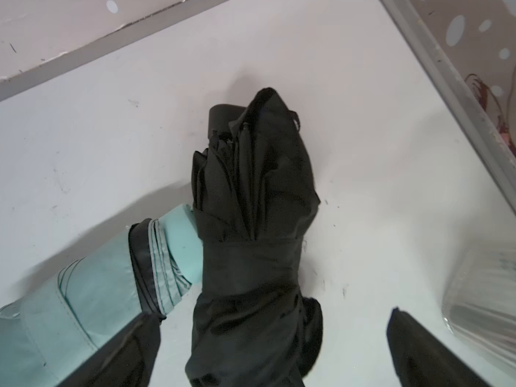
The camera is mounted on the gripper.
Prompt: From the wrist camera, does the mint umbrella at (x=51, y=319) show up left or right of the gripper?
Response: Relative to my fingers, the mint umbrella at (x=51, y=319) is on my left.

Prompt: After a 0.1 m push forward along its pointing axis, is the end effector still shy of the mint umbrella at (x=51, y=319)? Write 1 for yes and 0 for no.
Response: 0

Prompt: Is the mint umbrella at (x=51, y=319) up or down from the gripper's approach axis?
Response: In the tool frame, pointing straight at the mint umbrella at (x=51, y=319) requires the gripper to move down.

